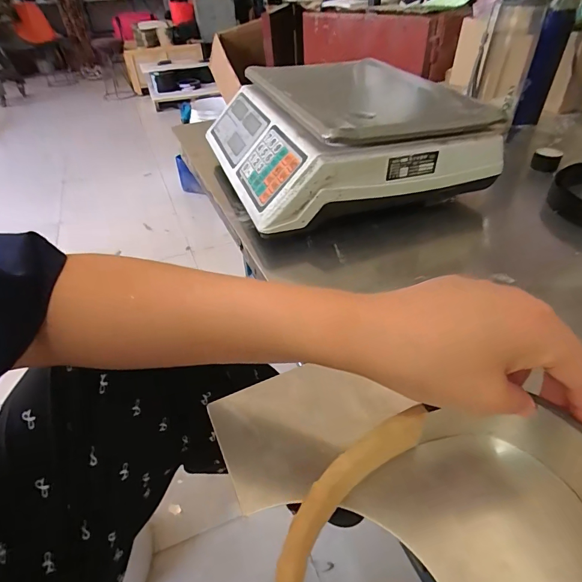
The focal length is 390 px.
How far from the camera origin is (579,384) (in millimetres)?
195

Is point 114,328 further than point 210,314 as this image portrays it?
Yes

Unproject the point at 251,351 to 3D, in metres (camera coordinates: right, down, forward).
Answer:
(-0.023, 0.034, 0.221)

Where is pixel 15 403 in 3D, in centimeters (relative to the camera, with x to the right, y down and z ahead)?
(-23.7, 9.7, 33.1)

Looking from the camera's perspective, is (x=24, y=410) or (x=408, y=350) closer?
(x=408, y=350)

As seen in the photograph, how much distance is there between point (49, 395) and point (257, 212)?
27.1 cm

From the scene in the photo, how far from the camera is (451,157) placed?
0.46m

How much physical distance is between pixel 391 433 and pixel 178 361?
5.57 inches

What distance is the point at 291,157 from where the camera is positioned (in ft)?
1.44

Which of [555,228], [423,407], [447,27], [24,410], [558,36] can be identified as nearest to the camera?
[423,407]

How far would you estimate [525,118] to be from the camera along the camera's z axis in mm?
736

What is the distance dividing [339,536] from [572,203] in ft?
2.56

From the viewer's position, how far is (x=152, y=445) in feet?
1.27

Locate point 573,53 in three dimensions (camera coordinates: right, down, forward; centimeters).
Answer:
(53.6, -45.0, 73.9)

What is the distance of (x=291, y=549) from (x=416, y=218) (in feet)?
1.37

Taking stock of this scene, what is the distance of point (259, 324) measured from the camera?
0.673ft

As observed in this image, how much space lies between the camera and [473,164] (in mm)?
464

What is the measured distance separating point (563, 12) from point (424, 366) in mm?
767

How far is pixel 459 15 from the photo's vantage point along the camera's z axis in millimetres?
925

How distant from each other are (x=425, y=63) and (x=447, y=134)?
29.35 inches

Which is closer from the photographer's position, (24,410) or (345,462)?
(345,462)

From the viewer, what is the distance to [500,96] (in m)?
0.68

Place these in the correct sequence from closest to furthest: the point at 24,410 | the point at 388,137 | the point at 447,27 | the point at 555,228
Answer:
the point at 24,410 → the point at 388,137 → the point at 555,228 → the point at 447,27
